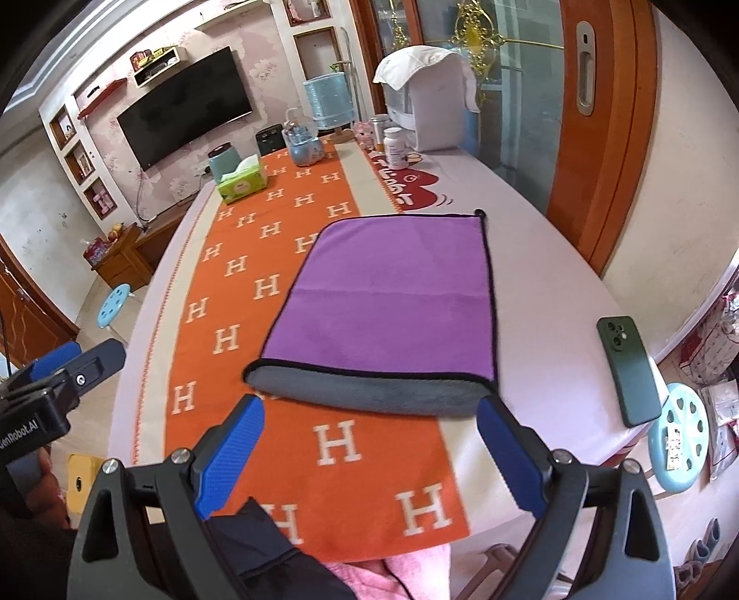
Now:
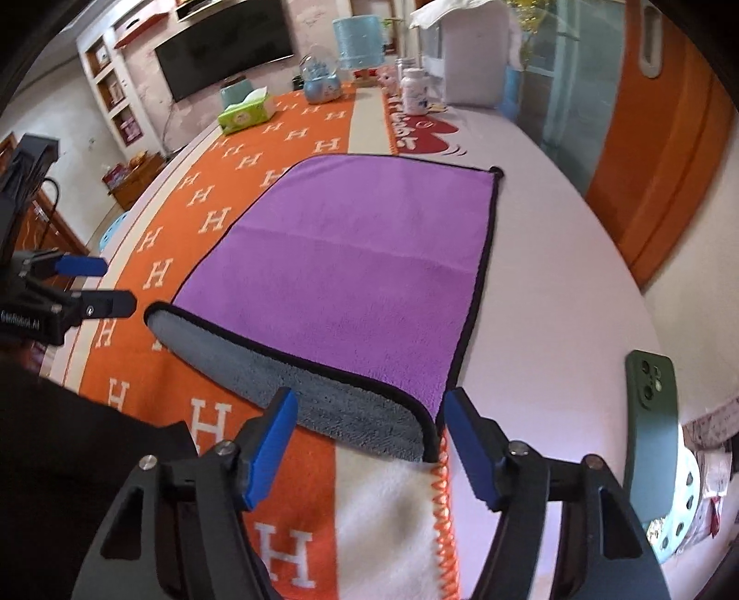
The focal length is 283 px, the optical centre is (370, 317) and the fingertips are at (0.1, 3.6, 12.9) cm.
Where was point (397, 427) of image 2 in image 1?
[475, 395]
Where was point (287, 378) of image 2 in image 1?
[398, 387]
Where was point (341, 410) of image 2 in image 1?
[441, 395]
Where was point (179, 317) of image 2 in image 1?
[288, 367]
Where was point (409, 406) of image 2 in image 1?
[479, 381]
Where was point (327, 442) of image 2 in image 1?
[431, 420]
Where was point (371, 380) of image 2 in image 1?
[451, 373]
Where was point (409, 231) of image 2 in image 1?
[439, 275]
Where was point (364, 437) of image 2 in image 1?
[458, 408]
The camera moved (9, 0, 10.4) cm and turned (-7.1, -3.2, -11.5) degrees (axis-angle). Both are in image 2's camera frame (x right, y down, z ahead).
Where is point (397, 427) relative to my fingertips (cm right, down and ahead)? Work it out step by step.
In image 1: (475, 395)
Lens distortion: too large to triangulate
Estimated depth ~ 16.2 cm
Right of the camera ~ 1.6 cm
Down from the camera ~ 6.7 cm
Offset = (right, down, depth) - fingertips = (1.6, 6.7, 16.2) - (0.1, 3.6, 12.9) = (1.5, 3.1, 3.3) cm
Between the fingers? no
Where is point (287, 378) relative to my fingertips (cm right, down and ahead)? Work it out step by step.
In image 1: (398, 387)
Lens distortion: small
Corrected for the turn = (398, 387) rotated by (7.1, 3.2, 11.5) degrees = (402, 357)
Parallax in x = 402 - 287 = 115 px
Pixels from centre = 402 - 370 = 32 px
Depth = (focal length * move right - pixels from centre * move ahead) / parallax = (283 * 9 - 32 * 10.4) / 115 = (2547 - 332.8) / 115 = 2214.2 / 115 = 19.3 cm
Right of the camera ~ -5.9 cm
Down from the camera ~ 4.3 cm
Offset = (right, down, depth) - fingertips = (-5.9, 4.3, 19.3) - (0.1, 3.6, 12.9) = (-6.0, 0.7, 6.4) cm
Between the fingers? no
